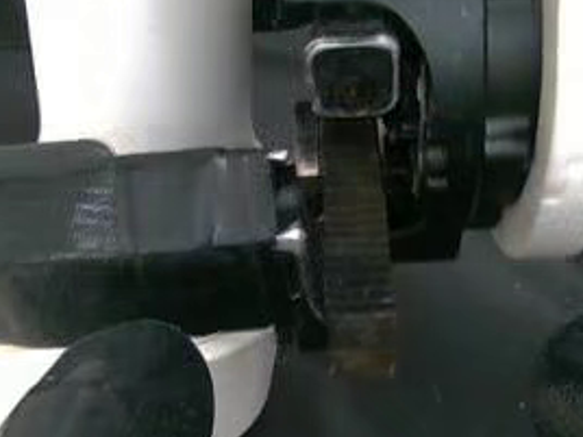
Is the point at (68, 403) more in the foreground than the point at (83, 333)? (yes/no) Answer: Yes
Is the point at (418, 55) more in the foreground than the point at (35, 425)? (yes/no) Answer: No
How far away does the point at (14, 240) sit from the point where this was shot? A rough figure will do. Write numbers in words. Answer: Eleven centimetres
